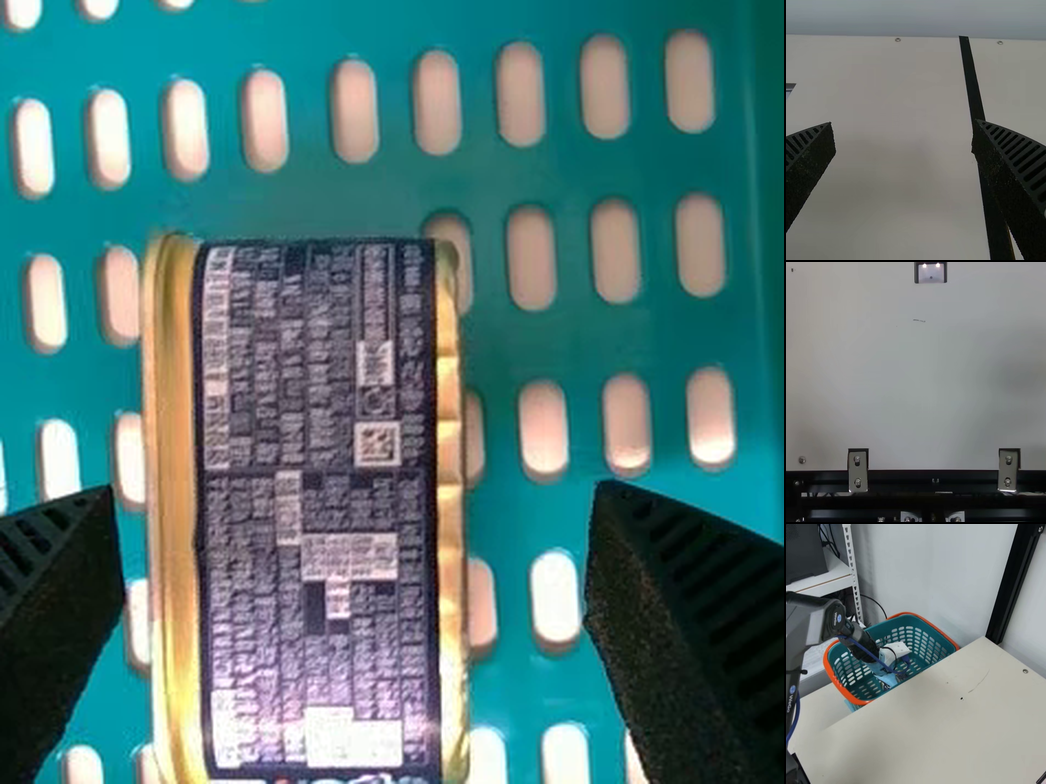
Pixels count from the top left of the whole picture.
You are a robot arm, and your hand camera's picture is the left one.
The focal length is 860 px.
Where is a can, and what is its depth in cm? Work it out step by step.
Position in the image: (324, 517)
Opposite edges: (299, 242), (309, 782)
Size in the image = √((309 − 299)² + (782 − 242)²) = 540 px
Real size ≈ 8.8 cm
Distance from the camera = focal length × real size / size in the image = 860 × 8.8 / 540 = 14.0 cm
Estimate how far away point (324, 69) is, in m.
0.189
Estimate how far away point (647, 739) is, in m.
0.109
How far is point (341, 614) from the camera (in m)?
0.137
